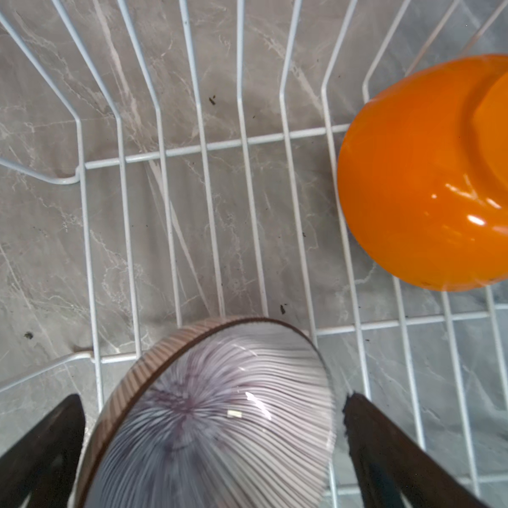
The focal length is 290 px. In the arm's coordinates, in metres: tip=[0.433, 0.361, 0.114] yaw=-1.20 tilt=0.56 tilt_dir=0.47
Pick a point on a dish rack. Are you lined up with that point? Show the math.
Dish rack: pixel (408, 325)
Spot straight below the gripper: (220, 342)
Error right in the image ≈ 0.122 m
Error up in the image ≈ 0.012 m
Image right, in the arm's axes = (cos(yaw), sin(yaw)) = (cos(-1.20), sin(-1.20)) = (0.362, -0.932)
Image up, in the arm's axes = (-sin(yaw), cos(yaw)) = (0.932, 0.362)
Move = error right × image right + error up × image up = 0.122 × (0.362, -0.932) + 0.012 × (0.932, 0.362) = (0.055, -0.109) m
New position = tip + move = (0.433, 0.361) + (0.055, -0.109) = (0.488, 0.252) m
Length of the move = √(0.055² + (-0.109)²) = 0.122 m
Lined up (within 0.02 m)? 0.122 ≥ 0.02, so no
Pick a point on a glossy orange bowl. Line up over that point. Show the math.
Glossy orange bowl: pixel (482, 152)
Spot straight below the gripper: (220, 342)
Error right in the image ≈ 0.108 m
Error up in the image ≈ 0.088 m
Image right, in the arm's axes = (cos(yaw), sin(yaw)) = (cos(-1.20), sin(-1.20)) = (0.362, -0.932)
Image up, in the arm's axes = (-sin(yaw), cos(yaw)) = (0.932, 0.362)
Move = error right × image right + error up × image up = 0.108 × (0.362, -0.932) + 0.088 × (0.932, 0.362) = (0.121, -0.069) m
New position = tip + move = (0.433, 0.361) + (0.121, -0.069) = (0.554, 0.292) m
Length of the move = √(0.121² + (-0.069)²) = 0.139 m
Already lined up (within 0.02 m)? 0.139 ≥ 0.02, so no
